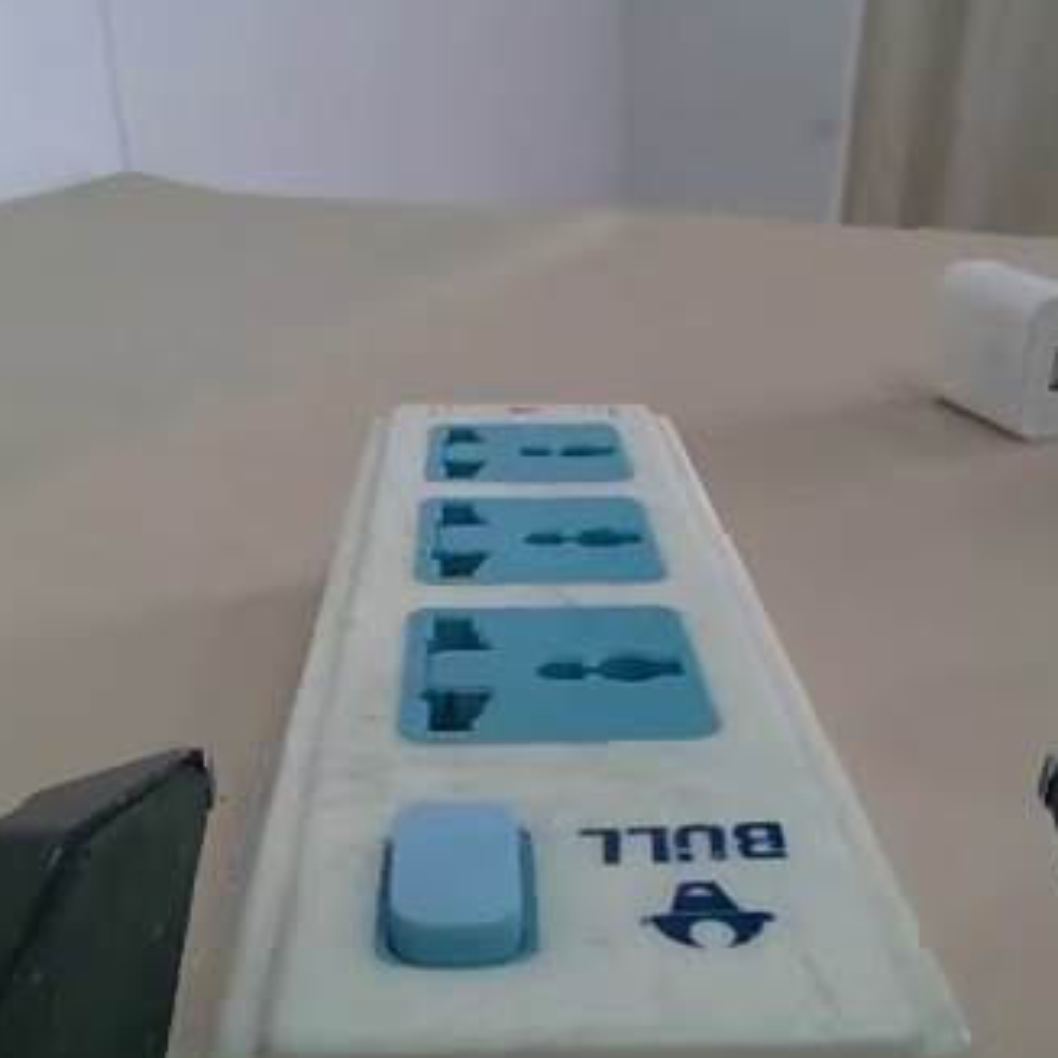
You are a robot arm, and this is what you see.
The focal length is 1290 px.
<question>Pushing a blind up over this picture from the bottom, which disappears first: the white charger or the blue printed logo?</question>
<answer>the blue printed logo</answer>
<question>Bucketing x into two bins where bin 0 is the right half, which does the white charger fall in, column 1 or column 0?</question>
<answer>column 0</answer>
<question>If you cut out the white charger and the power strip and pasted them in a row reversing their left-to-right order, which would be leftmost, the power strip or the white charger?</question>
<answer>the white charger</answer>
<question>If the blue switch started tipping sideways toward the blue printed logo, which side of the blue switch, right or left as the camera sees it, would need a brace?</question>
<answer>right</answer>
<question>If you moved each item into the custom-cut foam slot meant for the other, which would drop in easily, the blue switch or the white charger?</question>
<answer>the blue switch</answer>
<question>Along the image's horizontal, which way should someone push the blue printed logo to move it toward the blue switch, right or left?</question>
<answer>left</answer>
